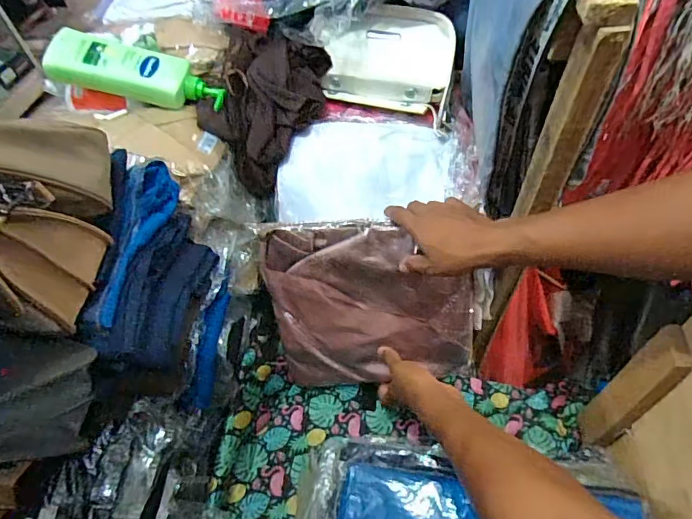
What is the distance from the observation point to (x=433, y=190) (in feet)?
2.066

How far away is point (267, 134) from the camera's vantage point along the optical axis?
2.102ft

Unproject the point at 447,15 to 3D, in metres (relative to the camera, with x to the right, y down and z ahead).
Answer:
(0.135, -0.324, 0.617)

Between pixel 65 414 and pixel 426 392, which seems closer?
pixel 65 414

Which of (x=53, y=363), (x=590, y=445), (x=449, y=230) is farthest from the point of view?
(x=590, y=445)

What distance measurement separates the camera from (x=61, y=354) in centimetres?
41.1

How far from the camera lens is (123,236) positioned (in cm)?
47.3

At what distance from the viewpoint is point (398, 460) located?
0.515 metres

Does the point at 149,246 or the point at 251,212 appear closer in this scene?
the point at 149,246

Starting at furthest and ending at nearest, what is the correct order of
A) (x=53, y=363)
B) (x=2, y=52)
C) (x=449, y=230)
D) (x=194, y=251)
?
1. (x=2, y=52)
2. (x=194, y=251)
3. (x=449, y=230)
4. (x=53, y=363)

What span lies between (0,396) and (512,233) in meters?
0.451

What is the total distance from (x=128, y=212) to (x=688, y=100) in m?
0.627

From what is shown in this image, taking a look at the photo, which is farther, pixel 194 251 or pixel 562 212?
pixel 194 251

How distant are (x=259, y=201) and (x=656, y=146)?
0.529 m

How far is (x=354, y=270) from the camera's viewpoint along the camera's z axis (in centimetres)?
60.5

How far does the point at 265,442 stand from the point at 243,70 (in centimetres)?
53.1

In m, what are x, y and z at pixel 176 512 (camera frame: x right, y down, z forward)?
(-0.202, 0.301, 0.553)

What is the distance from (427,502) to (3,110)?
252.1 centimetres

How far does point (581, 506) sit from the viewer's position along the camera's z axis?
0.309 meters

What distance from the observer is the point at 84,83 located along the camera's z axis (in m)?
0.633

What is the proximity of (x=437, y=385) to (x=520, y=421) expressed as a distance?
0.210m

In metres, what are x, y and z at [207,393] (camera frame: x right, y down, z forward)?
(-0.175, 0.169, 0.588)

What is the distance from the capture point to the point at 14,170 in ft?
1.229
